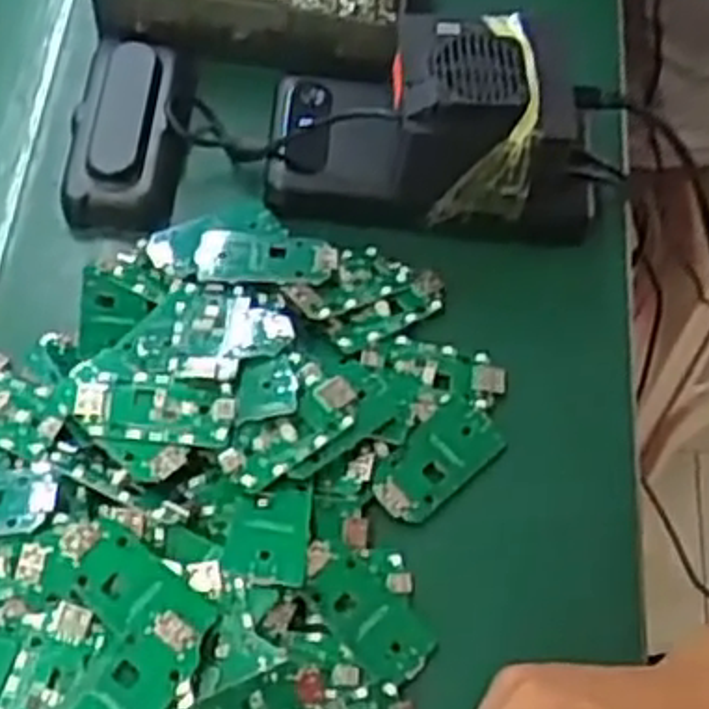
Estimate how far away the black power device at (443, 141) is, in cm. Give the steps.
Endpoints: (271, 128), (584, 128)
Physical size ≈ 14.4 cm
Apparent size = 584 − 271 = 313 px
Focal length ≈ 1120 px
Depth = focal length × physical size ÷ apparent size = 1120 × 14.4 ÷ 313 = 51.5 cm
